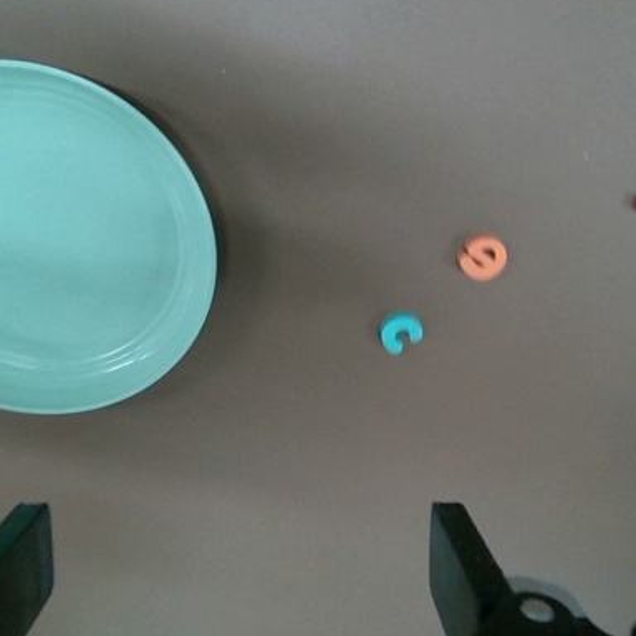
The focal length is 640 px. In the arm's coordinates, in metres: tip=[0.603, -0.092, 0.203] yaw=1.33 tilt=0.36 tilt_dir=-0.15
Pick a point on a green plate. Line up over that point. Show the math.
Green plate: at (22, 237)
Where the gripper would land: (250, 218)
Gap right in the image ≈ -0.124 m
Gap up in the image ≈ -0.005 m
Image right, in the arm's axes = (cos(yaw), sin(yaw)) = (cos(1.33), sin(1.33)) = (0.238, 0.971)
Image up, in the arm's axes = (-sin(yaw), cos(yaw)) = (-0.971, 0.238)
Move = gap right × image right + gap up × image up = -0.124 × (0.238, 0.971) + (-0.005) × (-0.971, 0.238) = (-0.025, -0.122) m
Goal = tip + move = (0.603, -0.092) + (-0.025, -0.122) = (0.578, -0.214) m
Distance to move = √((-0.025)² + (-0.122)²) = 0.125 m
Lined up before the move (within 0.02 m)? 0.125 ≥ 0.02, so no
